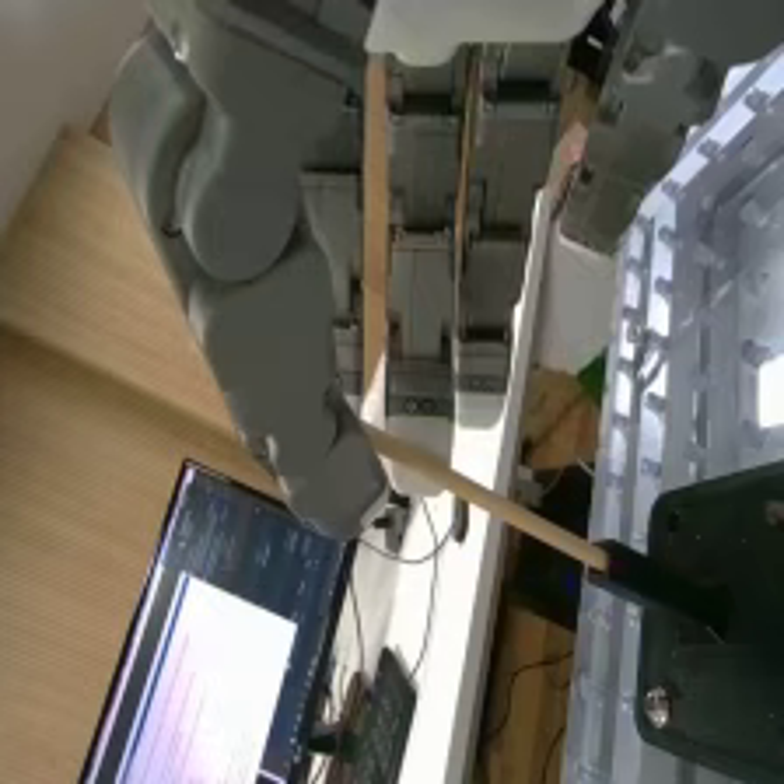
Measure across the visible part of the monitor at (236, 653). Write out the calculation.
True size ~ 32.5 cm
Opposite edges: (134, 621), (324, 681)
Apparent size = sqrt((324 - 134)**2 + (681 - 621)**2) = 199 px
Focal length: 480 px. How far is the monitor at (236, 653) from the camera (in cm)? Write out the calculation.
Distance from the camera = focal length * true size / apparent size = 480 * 32.5 / 199 = 78.4 cm
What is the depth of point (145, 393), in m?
2.33
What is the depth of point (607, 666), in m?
0.21
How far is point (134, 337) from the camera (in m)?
2.32
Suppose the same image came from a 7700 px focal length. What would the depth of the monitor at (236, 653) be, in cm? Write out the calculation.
Distance from the camera = focal length * true size / apparent size = 7700 * 32.5 / 199 = 1257.5 cm
